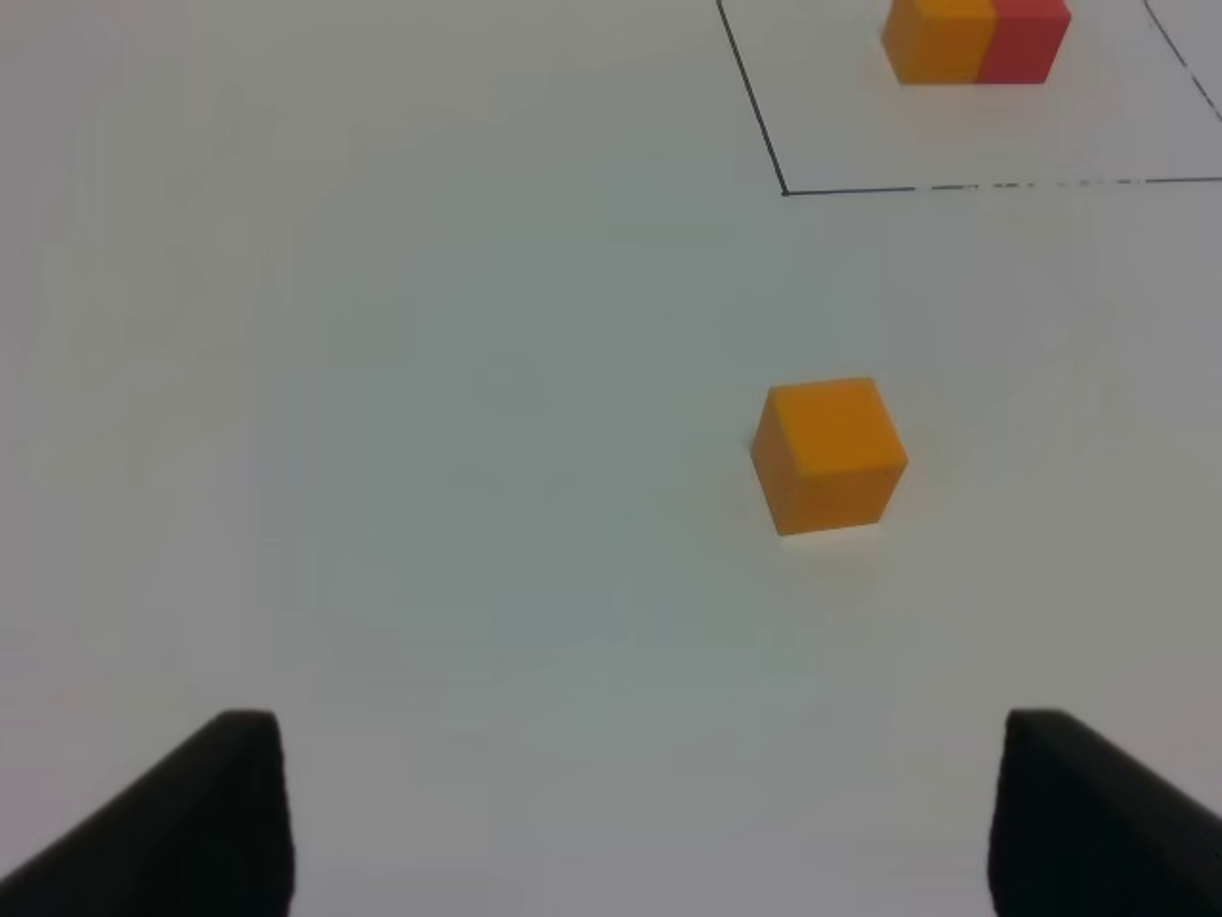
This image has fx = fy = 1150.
To shrink the gap between the orange block near 829,459 and the red block near 1028,33, which way in the picture should the orange block near 829,459 be slid, right or left?
Options: left | right
Answer: right
Suppose the photo fades out column by column, beginning on the left. Is the red block near 1028,33 gone before the middle of the picture?
Options: yes | no
Answer: no
In a 1x2 grid whose cells are indexed by decreasing x, which cell contains the orange block near 829,459, column 1 or column 0?
Options: column 1 | column 0
Answer: column 0
